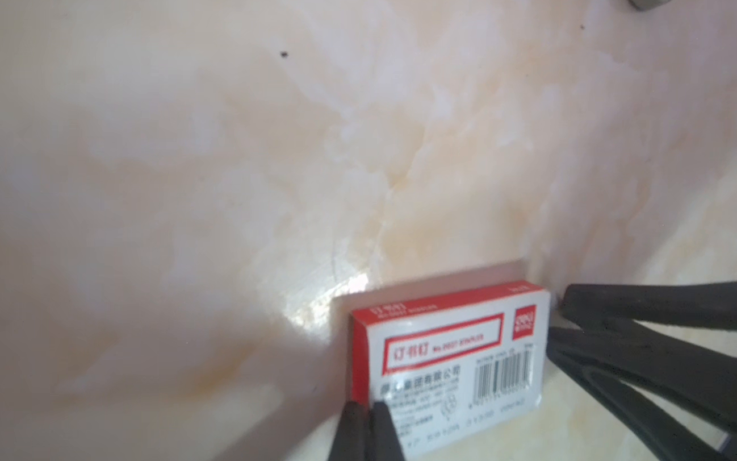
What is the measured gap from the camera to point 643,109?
159 mm

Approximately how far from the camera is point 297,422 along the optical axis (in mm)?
101

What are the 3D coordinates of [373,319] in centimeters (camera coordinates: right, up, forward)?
(0.1, -2.1, 10.0)

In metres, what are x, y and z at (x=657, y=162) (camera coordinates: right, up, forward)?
(0.131, 0.029, 0.174)

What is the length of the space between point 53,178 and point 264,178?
0.037 meters

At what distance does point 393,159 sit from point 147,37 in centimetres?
6.0

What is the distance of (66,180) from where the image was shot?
0.067 meters

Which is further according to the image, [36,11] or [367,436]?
[367,436]

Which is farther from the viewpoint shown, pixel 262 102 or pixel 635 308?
pixel 635 308

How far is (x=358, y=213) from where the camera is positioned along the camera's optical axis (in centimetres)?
9.9

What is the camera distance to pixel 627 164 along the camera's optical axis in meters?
0.161

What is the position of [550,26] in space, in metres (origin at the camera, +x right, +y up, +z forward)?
(0.060, 0.063, 0.123)

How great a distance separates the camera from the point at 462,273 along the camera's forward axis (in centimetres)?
12.2

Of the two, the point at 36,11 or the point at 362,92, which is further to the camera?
the point at 362,92

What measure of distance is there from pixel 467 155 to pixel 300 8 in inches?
2.40

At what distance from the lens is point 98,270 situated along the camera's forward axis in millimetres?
73

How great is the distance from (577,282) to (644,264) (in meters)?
0.052

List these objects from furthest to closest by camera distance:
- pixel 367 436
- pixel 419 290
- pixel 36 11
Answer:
pixel 419 290 → pixel 367 436 → pixel 36 11

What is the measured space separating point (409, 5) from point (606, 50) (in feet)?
0.299

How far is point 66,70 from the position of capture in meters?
0.064

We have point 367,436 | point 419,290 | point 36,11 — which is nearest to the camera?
point 36,11

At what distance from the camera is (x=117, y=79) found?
0.068 metres

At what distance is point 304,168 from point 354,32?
33 millimetres
